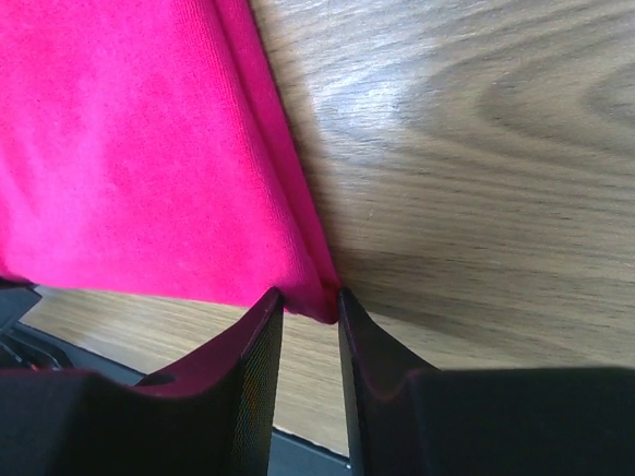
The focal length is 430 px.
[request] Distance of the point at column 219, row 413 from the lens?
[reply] 2.6 inches
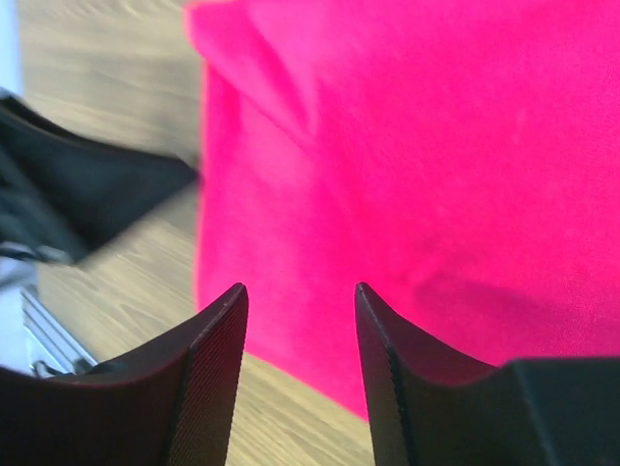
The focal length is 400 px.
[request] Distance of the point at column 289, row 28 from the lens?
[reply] 8.1 inches
